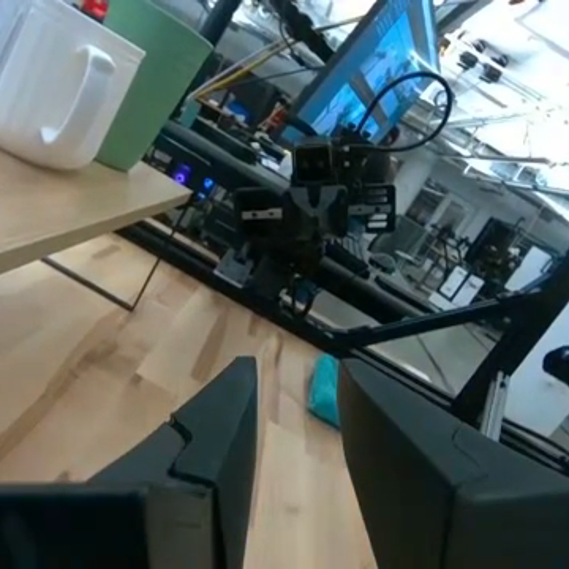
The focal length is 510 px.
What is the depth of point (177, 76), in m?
0.43
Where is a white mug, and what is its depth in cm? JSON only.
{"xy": [52, 103], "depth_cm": 29.4}
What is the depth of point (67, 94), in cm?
29.5
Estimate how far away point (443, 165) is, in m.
4.75
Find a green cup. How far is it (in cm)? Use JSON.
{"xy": [176, 48], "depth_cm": 41.2}
